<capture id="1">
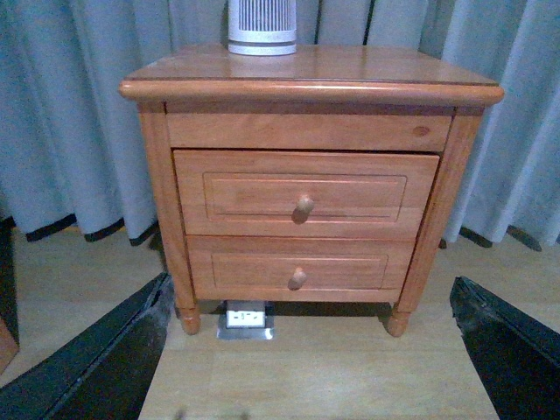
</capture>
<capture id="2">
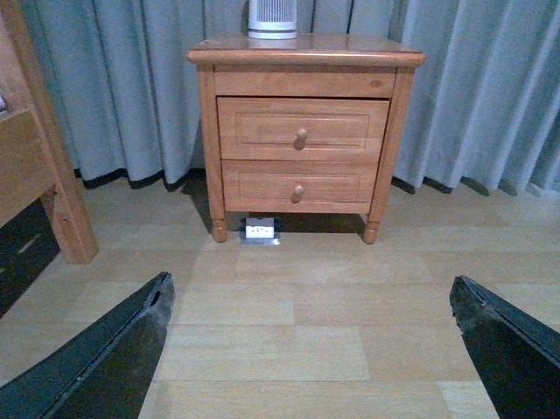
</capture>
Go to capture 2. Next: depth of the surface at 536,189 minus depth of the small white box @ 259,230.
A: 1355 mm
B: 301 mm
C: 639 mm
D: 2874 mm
B

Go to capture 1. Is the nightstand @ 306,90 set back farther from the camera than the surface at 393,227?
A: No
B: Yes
A

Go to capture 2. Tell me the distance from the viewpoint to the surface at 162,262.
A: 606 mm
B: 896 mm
B

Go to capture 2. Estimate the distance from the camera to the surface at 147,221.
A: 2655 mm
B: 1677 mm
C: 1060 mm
C

